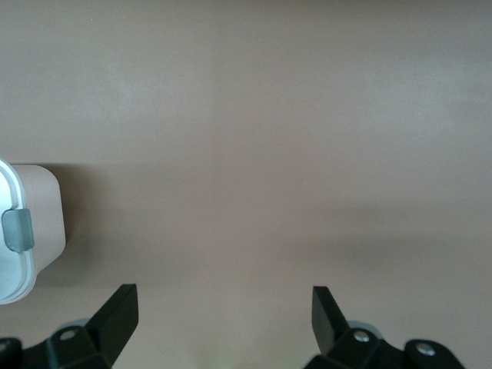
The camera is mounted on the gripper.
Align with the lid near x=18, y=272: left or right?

left

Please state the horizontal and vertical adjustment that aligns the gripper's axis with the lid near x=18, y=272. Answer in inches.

left: 13.2 inches, then down: 4.1 inches

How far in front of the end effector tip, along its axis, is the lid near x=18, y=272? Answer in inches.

10.9 inches

